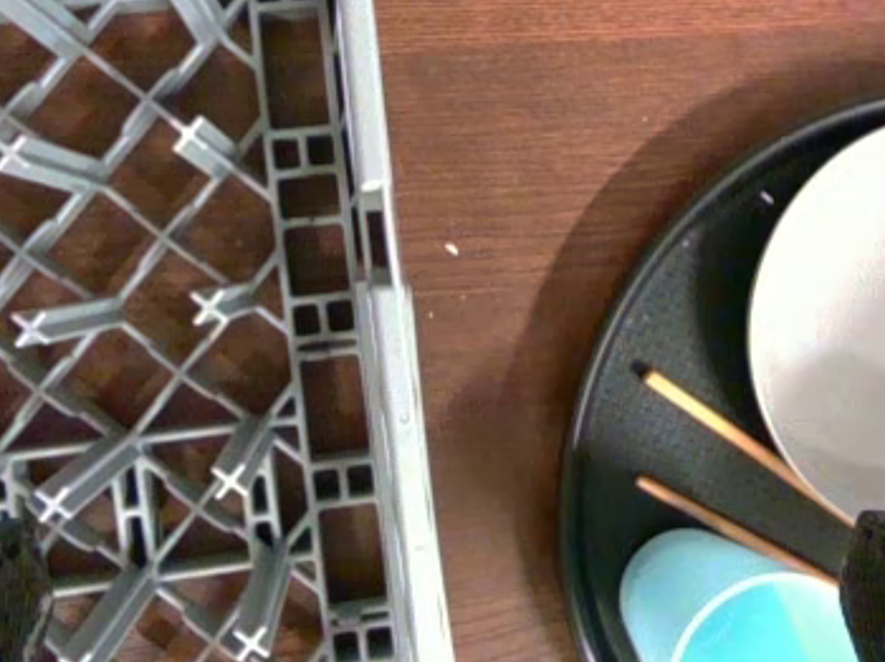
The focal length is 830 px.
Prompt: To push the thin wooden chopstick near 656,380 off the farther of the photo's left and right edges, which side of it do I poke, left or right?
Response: right

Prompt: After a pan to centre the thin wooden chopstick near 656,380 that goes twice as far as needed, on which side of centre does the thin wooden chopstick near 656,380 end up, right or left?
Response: left

